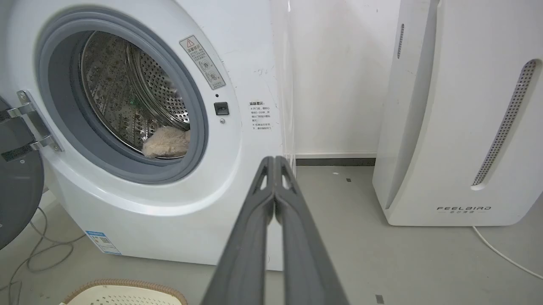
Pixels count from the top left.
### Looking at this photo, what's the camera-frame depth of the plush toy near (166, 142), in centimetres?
51.5

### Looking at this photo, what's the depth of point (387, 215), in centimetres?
66.5

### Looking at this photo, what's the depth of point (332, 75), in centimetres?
76.4

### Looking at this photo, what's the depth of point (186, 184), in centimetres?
45.8

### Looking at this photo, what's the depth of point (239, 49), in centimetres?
28.0

